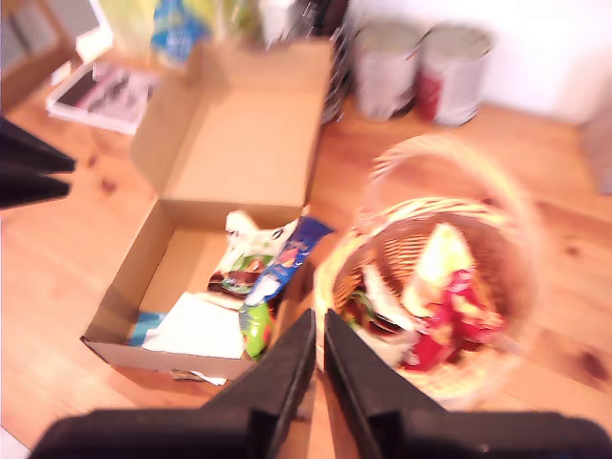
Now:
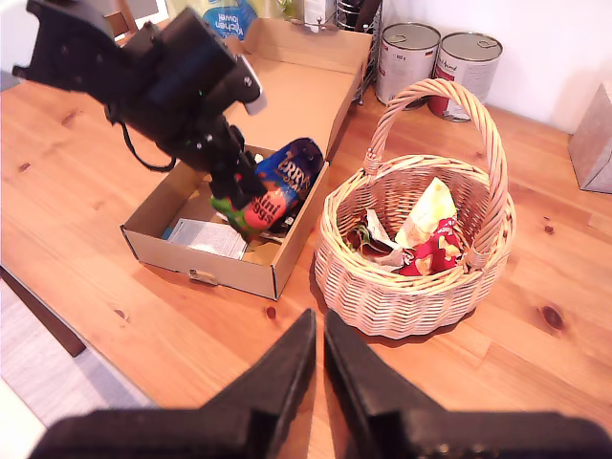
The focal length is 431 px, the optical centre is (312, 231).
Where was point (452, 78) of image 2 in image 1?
[440, 84]
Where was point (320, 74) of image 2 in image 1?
[290, 98]
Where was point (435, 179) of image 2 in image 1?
[442, 223]
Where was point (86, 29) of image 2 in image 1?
moved
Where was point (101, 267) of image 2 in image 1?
[68, 374]
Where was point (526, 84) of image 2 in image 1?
[521, 77]
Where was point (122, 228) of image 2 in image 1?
[83, 339]
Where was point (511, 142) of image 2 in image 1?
[512, 145]
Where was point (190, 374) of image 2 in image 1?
out of view
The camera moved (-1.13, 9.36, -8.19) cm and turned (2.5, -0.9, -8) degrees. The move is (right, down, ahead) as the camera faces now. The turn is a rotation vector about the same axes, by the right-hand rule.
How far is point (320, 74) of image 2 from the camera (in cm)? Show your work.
In image 1: (290, 98)
Lens distortion: small
With the camera's turn undone = (290, 98) rotated by (-2.5, 0.9, 8) degrees = (314, 117)
Shift in y = 117 - 74 = 43 px
Pixels from centre = 117 - 231 = -114 px
Depth = (focal length × move down - pixels from centre × move ahead) / shift = (431 × 9.36 - (-114) × (-8.19)) / 43 = (4034.16 - 933.66) / 43 = 3100.5 / 43 = 72.1 cm
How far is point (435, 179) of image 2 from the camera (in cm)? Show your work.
In image 1: (442, 223)
Lens distortion: small
With the camera's turn undone = (442, 223) rotated by (-2.5, 0.9, 8) degrees = (448, 261)
Shift in y = 261 - 179 = 82 px
Pixels from centre = 261 - 231 = 30 px
Depth = (focal length × move down - pixels from centre × move ahead) / shift = (431 × 9.36 - 30 × (-8.19)) / 82 = (4034.16 - (-245.7)) / 82 = 4279.86 / 82 = 52.2 cm
